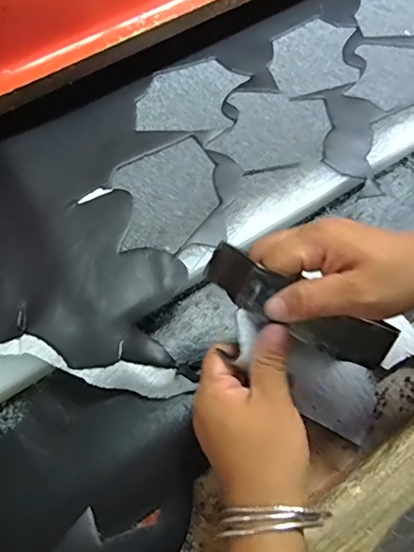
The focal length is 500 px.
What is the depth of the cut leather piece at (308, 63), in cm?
58.8
